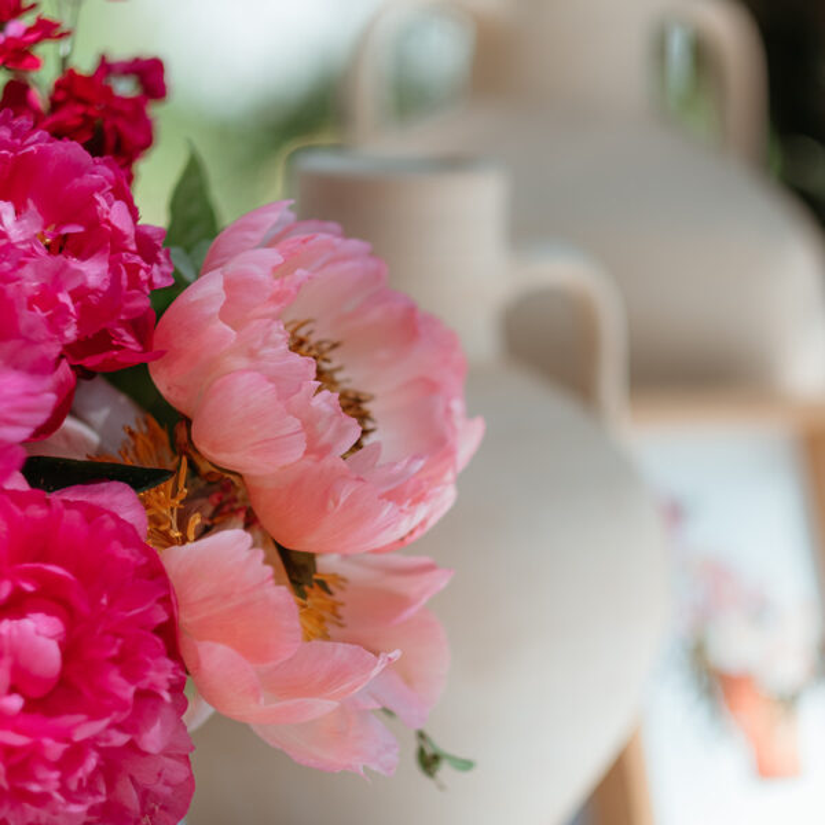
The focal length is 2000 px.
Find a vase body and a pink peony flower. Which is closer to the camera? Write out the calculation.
Vase body: at (499, 542), depth ≈ 83.5 cm
Pink peony flower: at (316, 385), depth ≈ 63.5 cm
Depths: 63.5 < 83.5
Closer to the camera: pink peony flower
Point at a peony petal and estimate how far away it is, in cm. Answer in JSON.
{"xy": [244, 688], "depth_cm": 62.4}
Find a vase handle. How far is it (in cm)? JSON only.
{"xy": [587, 308], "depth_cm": 110.2}
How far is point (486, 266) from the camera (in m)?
1.024
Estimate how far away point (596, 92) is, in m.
1.598
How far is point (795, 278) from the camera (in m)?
1.490
